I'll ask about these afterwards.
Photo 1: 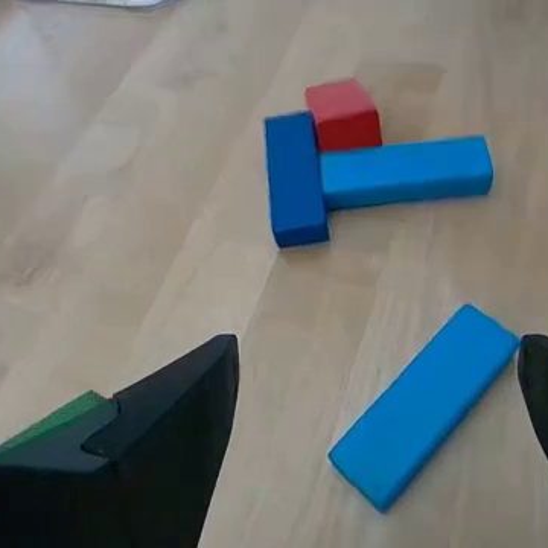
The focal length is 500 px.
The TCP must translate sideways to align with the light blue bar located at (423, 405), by 2.2 centimeters to the right.
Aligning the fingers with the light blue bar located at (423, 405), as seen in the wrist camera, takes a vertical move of 4.3 centimeters down.
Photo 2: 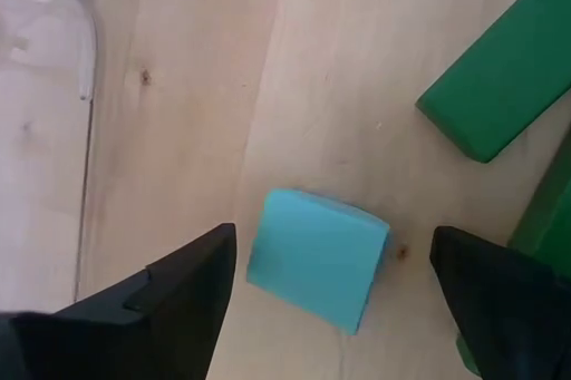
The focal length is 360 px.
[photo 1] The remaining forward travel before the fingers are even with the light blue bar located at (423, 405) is 4.7 centimeters.
